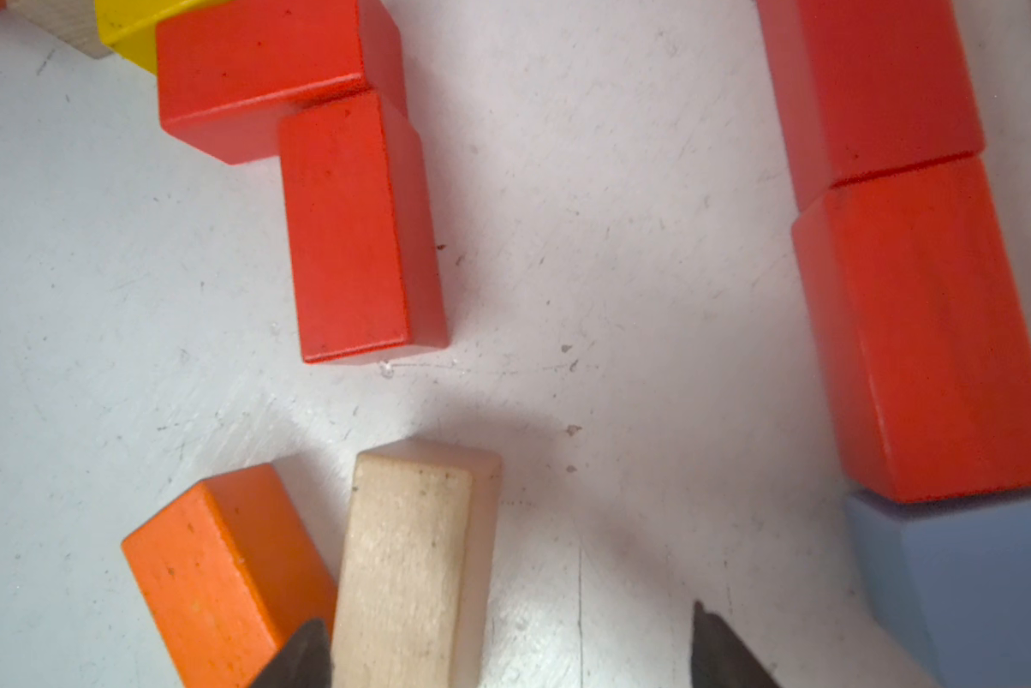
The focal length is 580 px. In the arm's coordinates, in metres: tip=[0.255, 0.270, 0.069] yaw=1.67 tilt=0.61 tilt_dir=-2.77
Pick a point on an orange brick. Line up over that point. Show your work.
Orange brick: at (232, 576)
Where the gripper would land: (565, 555)
Gap right in the picture ≈ -0.079 m
Gap up in the picture ≈ -0.002 m
Picture right, in the arm's axes = (cos(yaw), sin(yaw)) = (cos(1.67), sin(1.67)) = (-0.099, 0.995)
Picture up, in the arm's axes = (-sin(yaw), cos(yaw)) = (-0.995, -0.099)
Move = gap right * picture right + gap up * picture up = -0.079 * (-0.099, 0.995) + (-0.002) * (-0.995, -0.099) = (0.010, -0.078) m
Target = tip + move = (0.255, 0.270) + (0.010, -0.078) = (0.265, 0.192) m
Distance to move = sqrt(0.010^2 + (-0.078)^2) = 0.079 m
Lined up before moving (within 0.02 m)? 0.079 >= 0.02, so no
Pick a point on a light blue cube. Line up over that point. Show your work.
Light blue cube: at (980, 583)
Where the gripper would land: (565, 555)
Gap right in the picture ≈ 0.082 m
Gap up in the picture ≈ 0.007 m (measured in the arm's xy plane; from this camera angle, the point appears below the landing spot)
Picture right, in the arm's axes = (cos(yaw), sin(yaw)) = (cos(1.67), sin(1.67)) = (-0.099, 0.995)
Picture up, in the arm's axes = (-sin(yaw), cos(yaw)) = (-0.995, -0.099)
Move = gap right * picture right + gap up * picture up = 0.082 * (-0.099, 0.995) + 0.007 * (-0.995, -0.099) = (-0.015, 0.081) m
Target = tip + move = (0.255, 0.270) + (-0.015, 0.081) = (0.240, 0.351) m
Distance to move = sqrt((-0.015)^2 + 0.081^2) = 0.082 m
Lined up before moving (within 0.02 m)? 0.082 >= 0.02, so no
